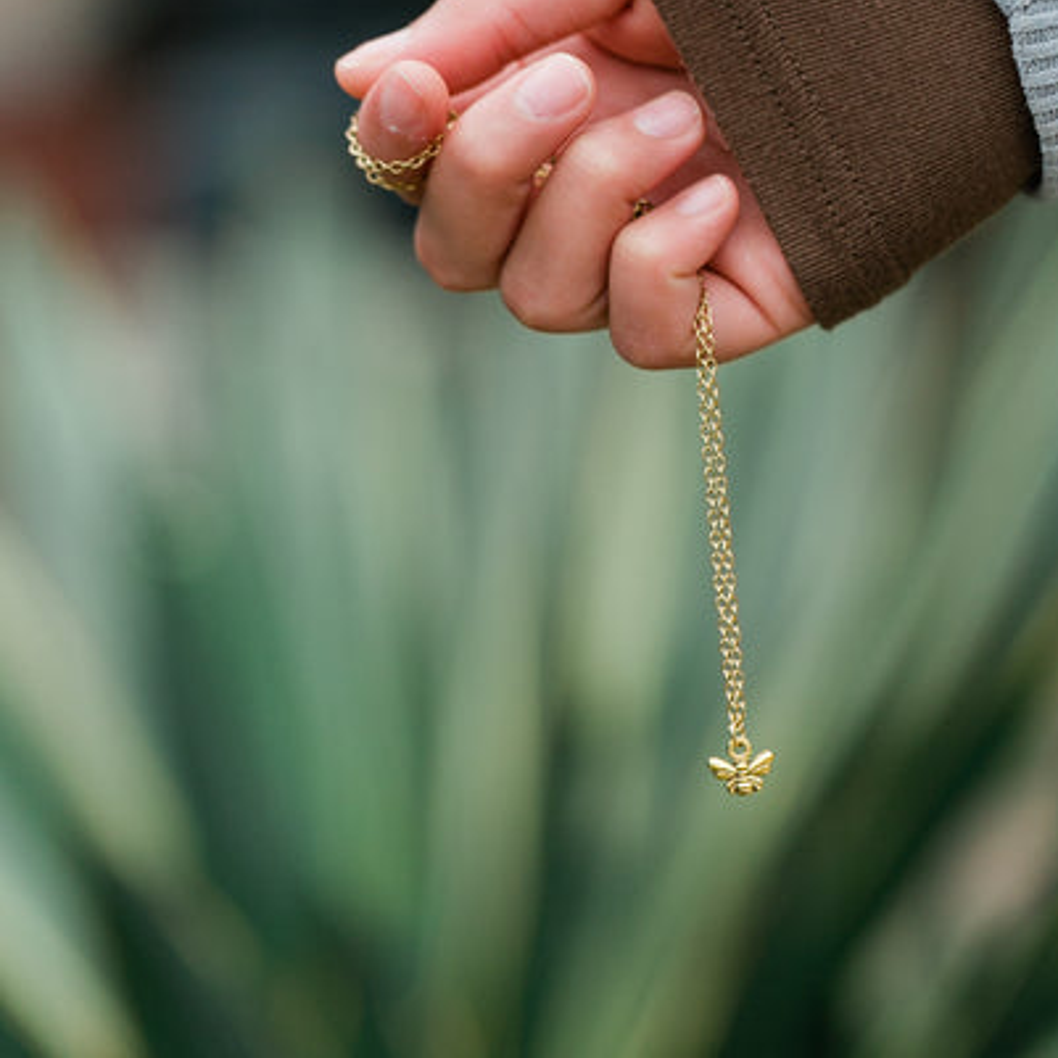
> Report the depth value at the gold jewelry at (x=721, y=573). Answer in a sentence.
Measured from the camera, the gold jewelry at (x=721, y=573) is 47.1 cm away.
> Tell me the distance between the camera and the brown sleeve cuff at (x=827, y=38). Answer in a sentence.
In this image, the depth of the brown sleeve cuff at (x=827, y=38) is roughly 44.1 cm.
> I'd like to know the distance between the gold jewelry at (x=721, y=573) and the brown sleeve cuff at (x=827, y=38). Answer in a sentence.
The actual distance between the gold jewelry at (x=721, y=573) and the brown sleeve cuff at (x=827, y=38) is close to 9.7 cm.
